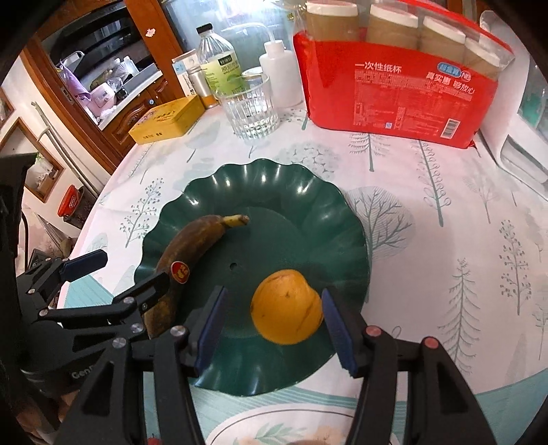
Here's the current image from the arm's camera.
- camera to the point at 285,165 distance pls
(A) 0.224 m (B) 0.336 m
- (A) 0.224 m
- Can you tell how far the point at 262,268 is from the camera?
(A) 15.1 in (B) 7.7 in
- (B) 7.7 in
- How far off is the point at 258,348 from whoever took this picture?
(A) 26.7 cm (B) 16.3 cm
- (B) 16.3 cm
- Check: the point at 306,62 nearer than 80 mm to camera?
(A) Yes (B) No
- (B) No
